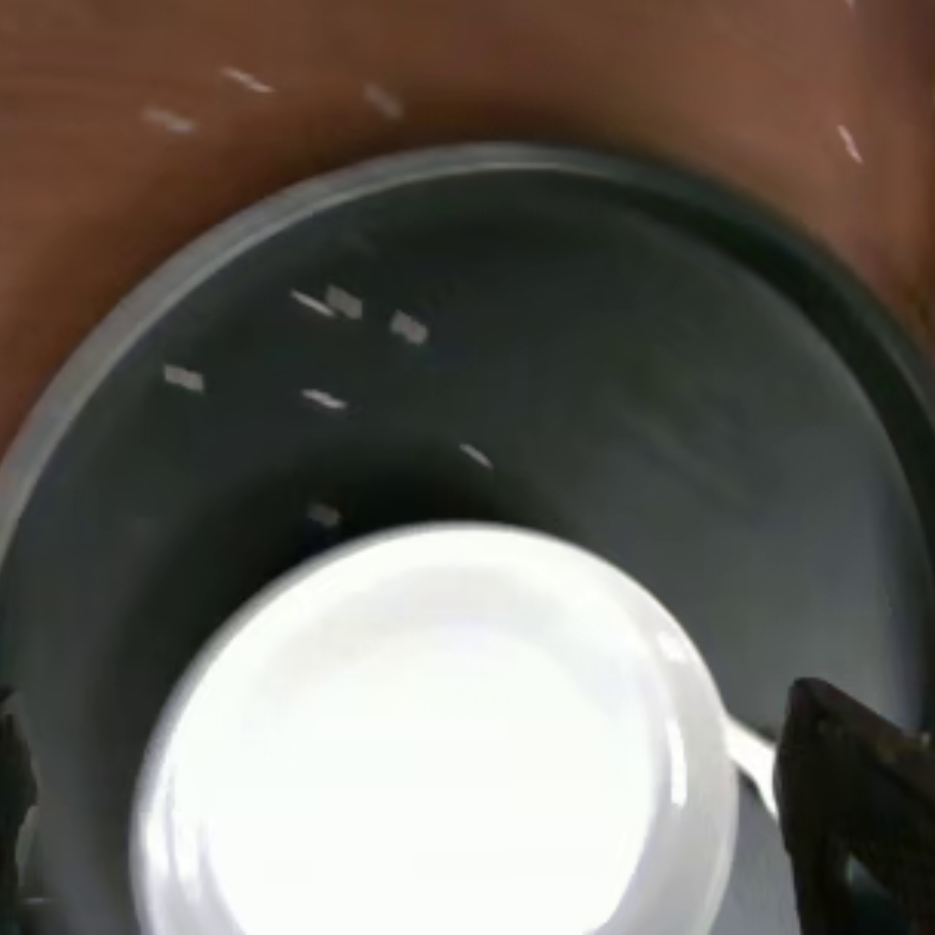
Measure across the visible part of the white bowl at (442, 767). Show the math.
True size ~ 19.0 cm
Edge pixels: (157, 729), (721, 729)
Size in the image = 721 - 157 = 564 px
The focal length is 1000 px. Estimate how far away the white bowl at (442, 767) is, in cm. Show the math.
Depth = focal length * true size / size in the image = 1000 * 19.0 / 564 = 33.7 cm
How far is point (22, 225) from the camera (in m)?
0.30
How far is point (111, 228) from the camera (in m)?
0.30
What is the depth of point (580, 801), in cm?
33.7
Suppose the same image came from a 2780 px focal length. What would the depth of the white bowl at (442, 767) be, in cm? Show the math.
Depth = focal length * true size / size in the image = 2780 * 19.0 / 564 = 93.7 cm
